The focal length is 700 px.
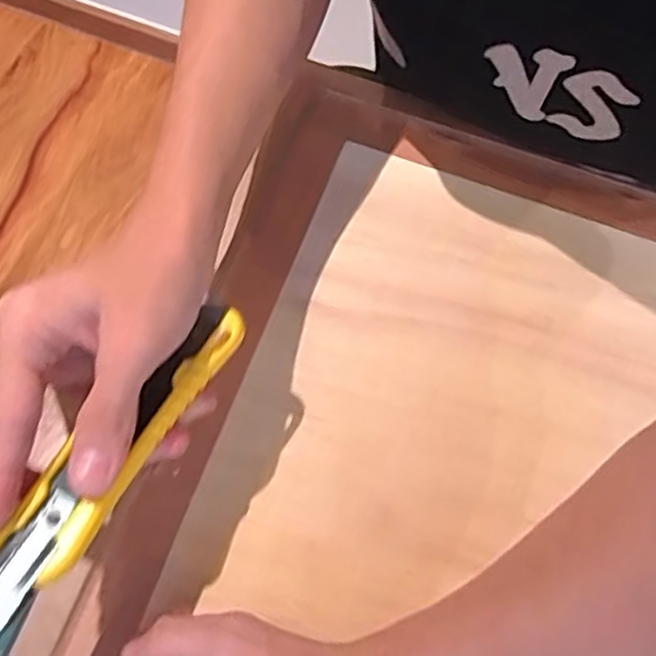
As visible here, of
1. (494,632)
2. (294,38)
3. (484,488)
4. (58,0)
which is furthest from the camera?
(58,0)

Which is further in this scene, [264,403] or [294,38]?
[264,403]

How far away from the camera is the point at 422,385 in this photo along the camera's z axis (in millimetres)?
375

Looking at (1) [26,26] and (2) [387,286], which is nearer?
(2) [387,286]

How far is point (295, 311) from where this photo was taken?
38.3cm

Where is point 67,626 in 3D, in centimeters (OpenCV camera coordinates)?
(-11.6, 13.1, 32.5)

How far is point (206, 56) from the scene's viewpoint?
30.4 cm

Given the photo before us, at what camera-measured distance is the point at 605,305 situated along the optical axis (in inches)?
15.70

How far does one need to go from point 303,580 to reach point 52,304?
0.560ft

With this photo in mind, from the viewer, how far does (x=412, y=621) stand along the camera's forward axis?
0.29m

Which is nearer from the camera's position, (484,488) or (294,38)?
(294,38)

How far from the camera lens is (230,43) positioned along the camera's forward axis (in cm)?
30.5

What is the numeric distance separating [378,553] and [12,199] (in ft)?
3.77

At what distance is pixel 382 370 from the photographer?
375mm

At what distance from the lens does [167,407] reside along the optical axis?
288 millimetres

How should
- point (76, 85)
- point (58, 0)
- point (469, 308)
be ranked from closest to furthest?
point (469, 308)
point (76, 85)
point (58, 0)

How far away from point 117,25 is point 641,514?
163.2 centimetres

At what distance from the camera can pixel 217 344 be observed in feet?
0.98

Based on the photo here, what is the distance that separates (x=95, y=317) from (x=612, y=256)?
0.29 m

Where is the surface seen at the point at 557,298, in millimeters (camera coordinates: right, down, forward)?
(128, -18, 399)

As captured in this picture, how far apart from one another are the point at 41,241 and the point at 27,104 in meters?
0.32

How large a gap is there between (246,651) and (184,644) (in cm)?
2.5

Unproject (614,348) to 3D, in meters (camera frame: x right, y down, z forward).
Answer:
(0.154, 0.010, 0.387)
